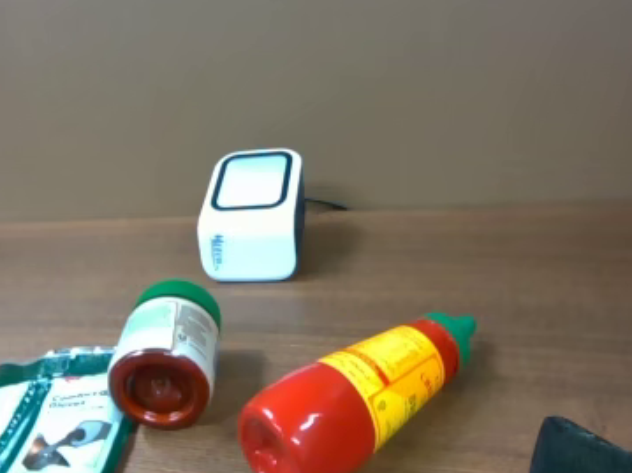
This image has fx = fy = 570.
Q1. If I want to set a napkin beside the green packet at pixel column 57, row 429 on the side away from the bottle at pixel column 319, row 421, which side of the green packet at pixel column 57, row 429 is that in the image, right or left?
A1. Left

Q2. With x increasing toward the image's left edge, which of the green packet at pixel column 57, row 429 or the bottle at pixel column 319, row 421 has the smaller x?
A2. The bottle

